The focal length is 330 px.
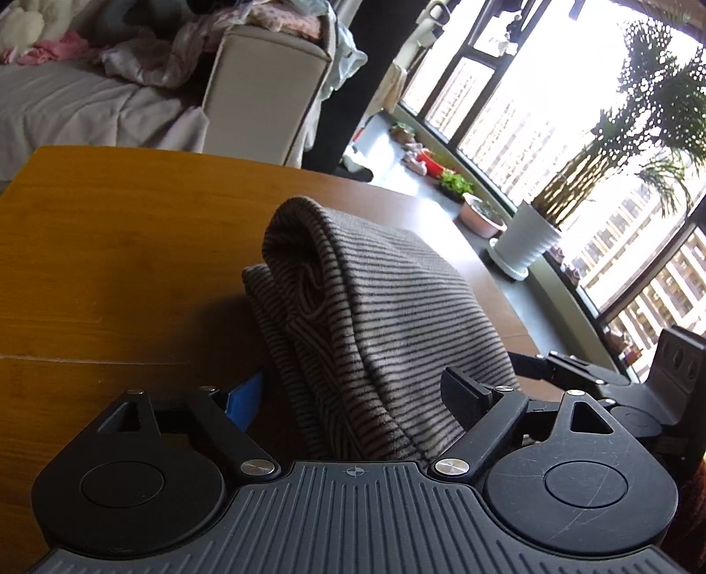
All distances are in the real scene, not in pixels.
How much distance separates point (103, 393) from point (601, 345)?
2.072 metres

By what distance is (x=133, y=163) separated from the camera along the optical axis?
0.270 metres

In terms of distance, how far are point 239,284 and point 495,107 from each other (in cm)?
291.8

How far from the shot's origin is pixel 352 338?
0.131 metres

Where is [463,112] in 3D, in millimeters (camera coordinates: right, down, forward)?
(1031, -1680, 2654)

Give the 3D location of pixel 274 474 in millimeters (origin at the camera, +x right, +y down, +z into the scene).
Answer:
(-17, 38, 60)

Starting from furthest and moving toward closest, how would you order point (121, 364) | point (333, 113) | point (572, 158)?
point (572, 158) → point (333, 113) → point (121, 364)

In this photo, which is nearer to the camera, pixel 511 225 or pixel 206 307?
pixel 206 307

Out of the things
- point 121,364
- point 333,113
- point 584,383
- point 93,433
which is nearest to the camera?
point 93,433

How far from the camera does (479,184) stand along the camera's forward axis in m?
2.364

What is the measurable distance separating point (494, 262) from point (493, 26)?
240.3cm

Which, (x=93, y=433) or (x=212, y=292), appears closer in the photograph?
(x=93, y=433)

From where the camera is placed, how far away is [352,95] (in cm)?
112.8

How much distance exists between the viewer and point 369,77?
3.557 ft

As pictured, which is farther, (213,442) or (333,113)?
(333,113)

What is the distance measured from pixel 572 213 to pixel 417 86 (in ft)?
8.712

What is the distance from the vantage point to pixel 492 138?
2.394 meters

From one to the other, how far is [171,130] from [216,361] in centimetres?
60.5

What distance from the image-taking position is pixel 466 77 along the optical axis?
2.583m

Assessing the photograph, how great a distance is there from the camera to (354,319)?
0.432 ft

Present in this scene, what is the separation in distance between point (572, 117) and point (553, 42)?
0.746 m

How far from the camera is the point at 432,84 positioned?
3.028 meters

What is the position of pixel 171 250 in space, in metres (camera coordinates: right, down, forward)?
(-0.141, -0.032, 0.227)
